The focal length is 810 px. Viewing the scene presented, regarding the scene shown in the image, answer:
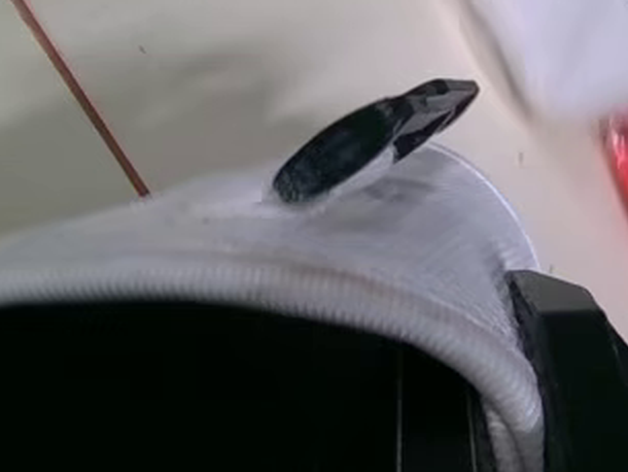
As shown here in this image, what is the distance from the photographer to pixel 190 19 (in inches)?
6.85

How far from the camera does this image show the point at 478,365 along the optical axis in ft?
0.217

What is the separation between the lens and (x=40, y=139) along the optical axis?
13.9 centimetres

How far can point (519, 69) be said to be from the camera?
0.887 feet

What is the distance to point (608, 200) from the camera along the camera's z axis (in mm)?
338

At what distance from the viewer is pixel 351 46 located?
0.226 metres

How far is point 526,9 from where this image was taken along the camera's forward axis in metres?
0.252

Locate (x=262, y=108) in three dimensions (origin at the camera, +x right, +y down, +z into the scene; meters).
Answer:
(-0.012, -0.029, 0.185)

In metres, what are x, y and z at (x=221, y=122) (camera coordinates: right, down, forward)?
(-0.019, -0.024, 0.173)

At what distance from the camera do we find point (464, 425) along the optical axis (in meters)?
0.064

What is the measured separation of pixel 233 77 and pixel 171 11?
0.062 ft

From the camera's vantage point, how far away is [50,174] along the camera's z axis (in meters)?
0.138

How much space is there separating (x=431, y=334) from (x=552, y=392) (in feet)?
0.036

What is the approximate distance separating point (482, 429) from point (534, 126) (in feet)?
0.808

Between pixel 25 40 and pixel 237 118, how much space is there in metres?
0.049

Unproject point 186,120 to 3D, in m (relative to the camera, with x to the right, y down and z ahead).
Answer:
(-0.026, -0.023, 0.166)
